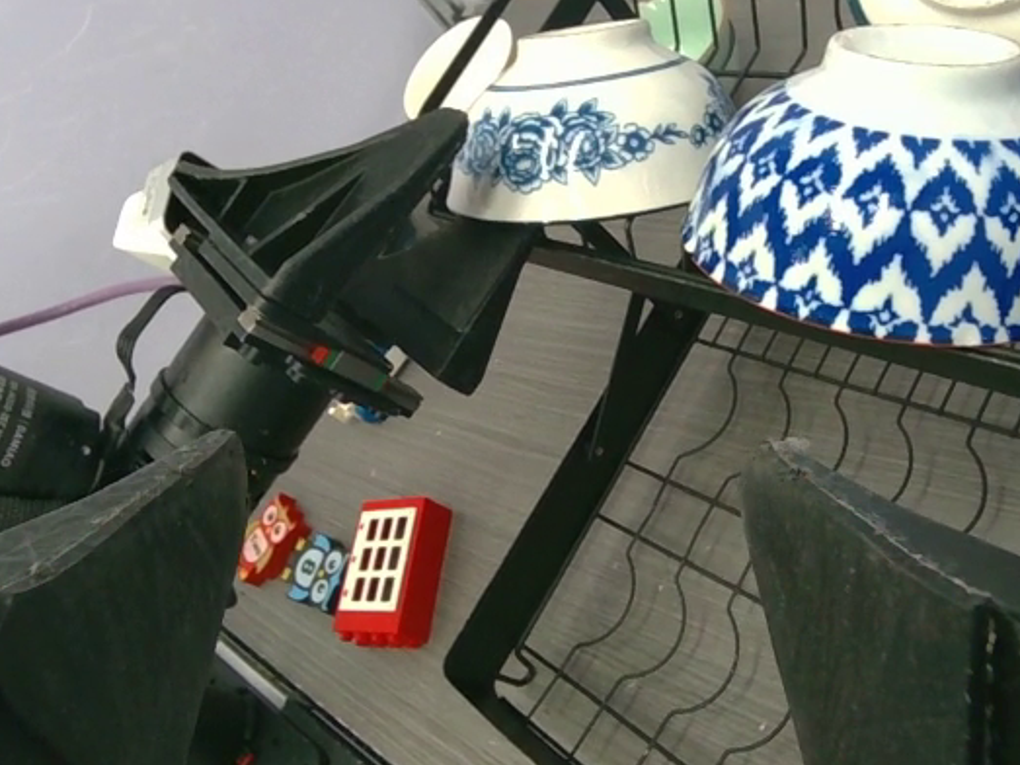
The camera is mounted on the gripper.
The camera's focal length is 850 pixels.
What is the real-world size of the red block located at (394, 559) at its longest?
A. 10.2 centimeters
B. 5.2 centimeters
A
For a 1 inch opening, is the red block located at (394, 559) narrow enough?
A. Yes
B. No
B
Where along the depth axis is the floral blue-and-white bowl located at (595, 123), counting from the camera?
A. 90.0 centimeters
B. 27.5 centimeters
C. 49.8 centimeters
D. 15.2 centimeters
B
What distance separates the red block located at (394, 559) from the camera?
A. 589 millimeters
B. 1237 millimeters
A
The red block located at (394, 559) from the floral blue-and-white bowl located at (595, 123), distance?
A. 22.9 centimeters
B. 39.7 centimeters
B
